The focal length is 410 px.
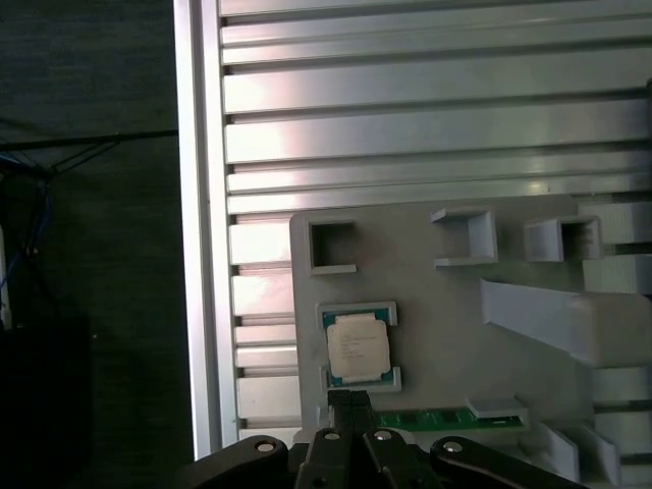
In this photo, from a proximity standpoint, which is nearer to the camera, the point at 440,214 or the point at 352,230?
the point at 440,214

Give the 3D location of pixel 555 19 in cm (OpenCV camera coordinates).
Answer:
(18.0, -17.8, 31.1)

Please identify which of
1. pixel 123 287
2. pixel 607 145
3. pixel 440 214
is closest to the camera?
pixel 440 214

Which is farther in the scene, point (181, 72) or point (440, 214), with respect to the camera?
point (181, 72)

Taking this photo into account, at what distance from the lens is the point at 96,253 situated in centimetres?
117.6

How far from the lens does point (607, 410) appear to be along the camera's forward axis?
0.302m

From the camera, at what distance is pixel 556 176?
308 mm

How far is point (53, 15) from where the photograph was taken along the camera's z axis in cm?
122.3

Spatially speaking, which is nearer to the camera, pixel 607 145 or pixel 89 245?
pixel 607 145

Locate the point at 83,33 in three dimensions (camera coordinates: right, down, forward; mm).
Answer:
(-733, -656, 1216)

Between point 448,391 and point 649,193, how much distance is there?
0.708ft

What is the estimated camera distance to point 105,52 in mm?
1209

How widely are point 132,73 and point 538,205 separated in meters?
1.259

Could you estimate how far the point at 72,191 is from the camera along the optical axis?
118.7cm

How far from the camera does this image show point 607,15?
31.0cm

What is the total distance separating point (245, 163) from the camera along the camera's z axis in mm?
320

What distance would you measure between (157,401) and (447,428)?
3.544 ft

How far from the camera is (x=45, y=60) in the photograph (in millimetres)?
1219

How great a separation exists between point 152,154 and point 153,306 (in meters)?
0.442

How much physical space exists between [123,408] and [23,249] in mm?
512

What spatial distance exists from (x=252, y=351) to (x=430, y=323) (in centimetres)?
13.8

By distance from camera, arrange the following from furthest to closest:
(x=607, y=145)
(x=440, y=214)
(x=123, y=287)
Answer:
(x=123, y=287), (x=607, y=145), (x=440, y=214)

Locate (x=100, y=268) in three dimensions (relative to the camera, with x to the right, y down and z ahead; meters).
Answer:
(-0.653, 0.058, 1.173)
